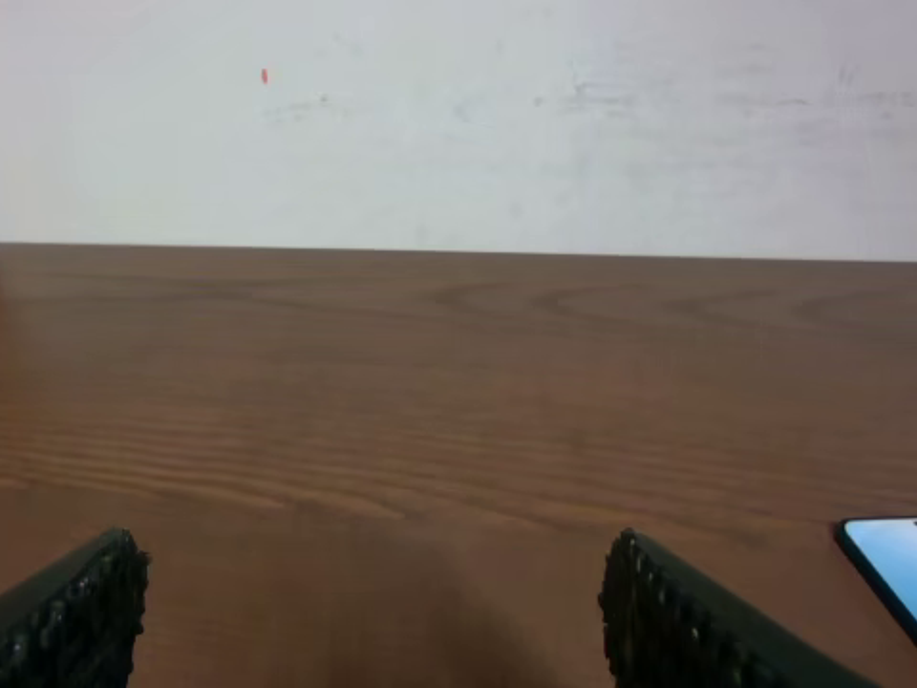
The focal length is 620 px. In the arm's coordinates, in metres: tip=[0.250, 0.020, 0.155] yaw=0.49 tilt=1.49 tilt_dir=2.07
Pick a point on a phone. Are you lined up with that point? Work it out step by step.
Phone: pixel (916, 555)
Going straight down, the gripper lands: below the image
Gap right in the image: about 0.240 m
Gap up in the image: about 0.128 m
Image right, in the arm's axes = (cos(yaw), sin(yaw)) = (cos(0.49), sin(0.49)) = (0.882, 0.471)
Image up, in the arm's axes = (-sin(yaw), cos(yaw)) = (-0.471, 0.882)
Move = gap right * image right + gap up * image up = 0.240 * (0.882, 0.471) + 0.128 * (-0.471, 0.882) = (0.151, 0.226) m
Target = tip + move = (0.250, 0.020) + (0.151, 0.226) = (0.401, 0.246) m
Length of the move = sqrt(0.151^2 + 0.226^2) = 0.272 m
Lined up (within 0.02 m)? 0.272 >= 0.02, so no
